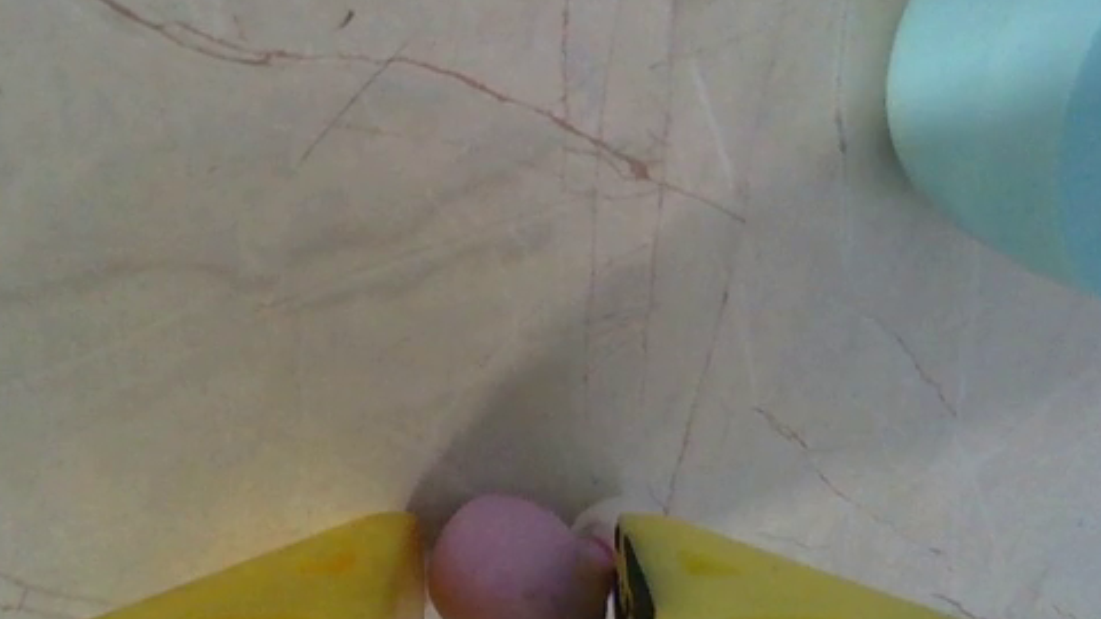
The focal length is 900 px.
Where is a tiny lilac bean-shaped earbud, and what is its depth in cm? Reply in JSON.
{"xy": [517, 592], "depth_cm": 8.4}
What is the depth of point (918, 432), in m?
0.115
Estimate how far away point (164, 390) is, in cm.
7.8
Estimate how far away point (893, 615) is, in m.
0.068
